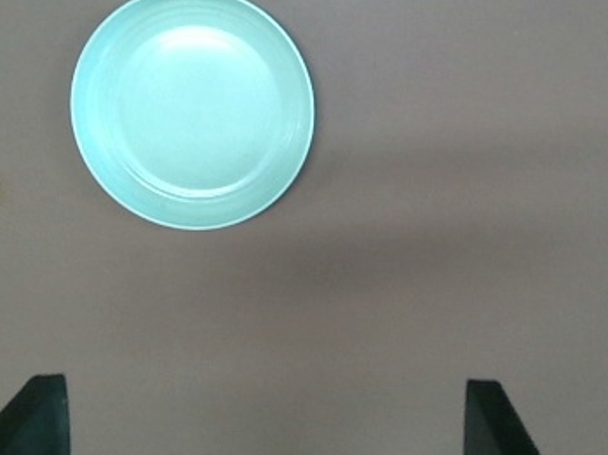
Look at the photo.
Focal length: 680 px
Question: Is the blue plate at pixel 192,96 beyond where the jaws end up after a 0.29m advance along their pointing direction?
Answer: yep

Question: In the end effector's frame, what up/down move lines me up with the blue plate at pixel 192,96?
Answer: The gripper should go 0.058m up.

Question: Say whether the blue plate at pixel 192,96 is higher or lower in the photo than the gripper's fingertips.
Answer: In the photo, the blue plate at pixel 192,96 appears higher than the gripper's fingertips.

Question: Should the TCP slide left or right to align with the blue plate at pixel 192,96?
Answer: Hmm, left.

